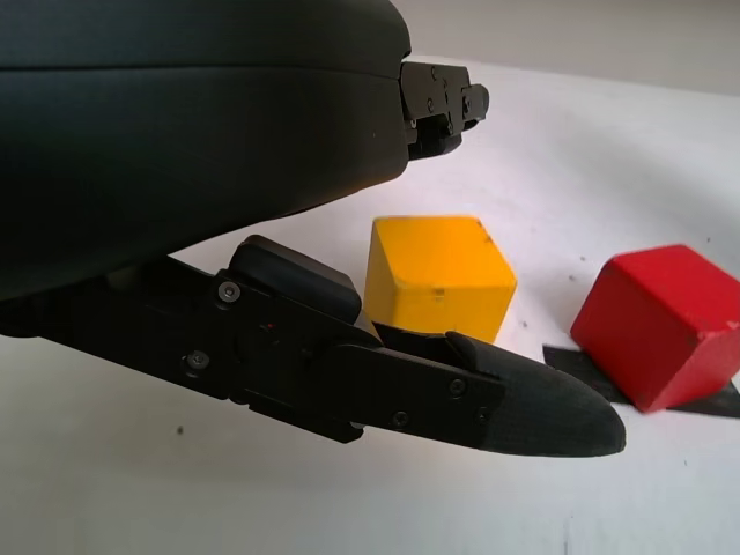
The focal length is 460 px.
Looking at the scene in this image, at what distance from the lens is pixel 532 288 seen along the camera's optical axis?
0.798 feet

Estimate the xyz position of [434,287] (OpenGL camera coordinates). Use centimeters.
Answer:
(2.2, -0.5, -15.5)

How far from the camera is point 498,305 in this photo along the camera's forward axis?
6.48 inches

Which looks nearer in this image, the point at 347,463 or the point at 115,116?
the point at 115,116

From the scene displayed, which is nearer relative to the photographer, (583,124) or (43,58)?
(43,58)

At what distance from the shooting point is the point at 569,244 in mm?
276

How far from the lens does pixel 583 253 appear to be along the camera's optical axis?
270 millimetres

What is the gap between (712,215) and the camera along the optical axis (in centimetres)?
31.5

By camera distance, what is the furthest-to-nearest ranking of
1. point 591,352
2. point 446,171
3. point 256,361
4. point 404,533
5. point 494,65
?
point 494,65, point 446,171, point 591,352, point 404,533, point 256,361

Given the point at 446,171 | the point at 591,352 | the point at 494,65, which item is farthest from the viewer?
the point at 494,65

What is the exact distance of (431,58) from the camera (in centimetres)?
54.1

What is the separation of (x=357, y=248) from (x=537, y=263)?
0.339 ft

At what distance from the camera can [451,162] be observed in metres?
0.34

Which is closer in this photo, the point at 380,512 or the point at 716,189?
the point at 380,512

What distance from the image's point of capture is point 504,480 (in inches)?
6.38

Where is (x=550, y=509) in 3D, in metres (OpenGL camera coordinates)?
(0.063, -0.081, -0.155)

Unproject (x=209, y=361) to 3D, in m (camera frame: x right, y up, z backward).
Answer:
(-0.027, -0.015, -0.078)

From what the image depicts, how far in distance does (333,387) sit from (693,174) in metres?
0.39

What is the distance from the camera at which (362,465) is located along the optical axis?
0.16m

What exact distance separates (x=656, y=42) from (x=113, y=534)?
651 millimetres

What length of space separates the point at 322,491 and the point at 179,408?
0.06 metres

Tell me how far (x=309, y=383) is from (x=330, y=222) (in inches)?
7.72

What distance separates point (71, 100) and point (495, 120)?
0.40m
